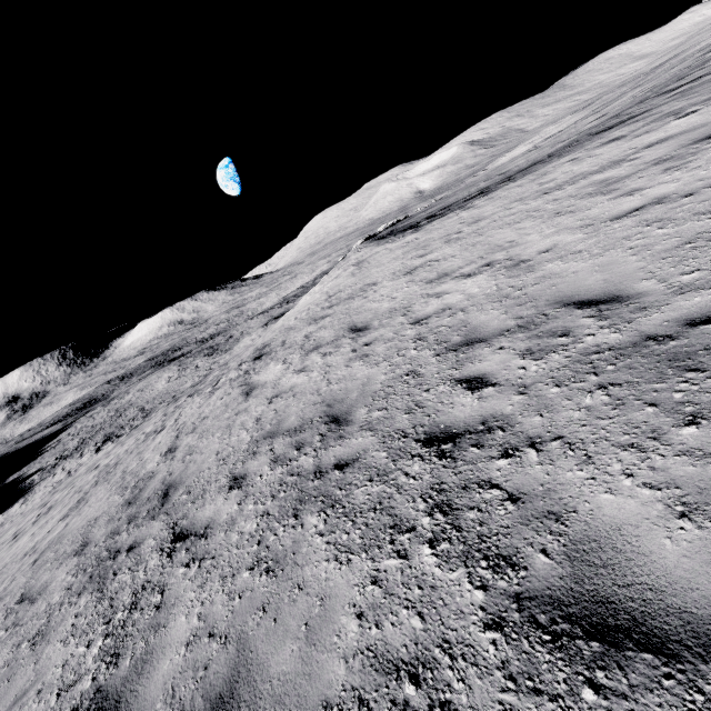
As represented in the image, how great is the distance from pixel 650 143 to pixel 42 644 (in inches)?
587

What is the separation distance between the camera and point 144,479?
30.1 feet

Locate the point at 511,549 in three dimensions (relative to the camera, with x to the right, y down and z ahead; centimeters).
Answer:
(111, 137, 252)

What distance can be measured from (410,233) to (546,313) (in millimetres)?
12134

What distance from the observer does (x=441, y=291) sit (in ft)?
27.6

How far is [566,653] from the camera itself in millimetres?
1878

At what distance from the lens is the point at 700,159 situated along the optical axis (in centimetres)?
661

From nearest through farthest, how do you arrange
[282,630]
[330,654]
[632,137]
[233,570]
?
[330,654] < [282,630] < [233,570] < [632,137]

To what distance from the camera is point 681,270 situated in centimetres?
427

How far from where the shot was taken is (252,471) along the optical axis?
232 inches

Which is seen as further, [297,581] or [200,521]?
[200,521]

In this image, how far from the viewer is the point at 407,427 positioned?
15.1 feet

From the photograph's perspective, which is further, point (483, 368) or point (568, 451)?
point (483, 368)

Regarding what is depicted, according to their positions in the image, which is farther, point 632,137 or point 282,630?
point 632,137

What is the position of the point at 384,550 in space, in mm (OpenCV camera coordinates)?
(256, 1695, 3090)

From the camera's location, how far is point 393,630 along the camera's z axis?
2.46m

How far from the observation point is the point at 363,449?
15.4ft

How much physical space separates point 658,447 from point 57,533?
1274 centimetres

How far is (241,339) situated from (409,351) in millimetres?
50473

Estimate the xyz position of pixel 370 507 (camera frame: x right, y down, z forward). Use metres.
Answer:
(0.15, 1.56, 3.66)

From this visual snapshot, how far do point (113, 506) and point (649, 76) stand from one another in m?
34.0

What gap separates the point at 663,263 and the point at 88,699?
8.02 m

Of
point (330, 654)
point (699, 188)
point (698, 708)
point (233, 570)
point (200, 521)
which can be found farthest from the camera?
point (699, 188)
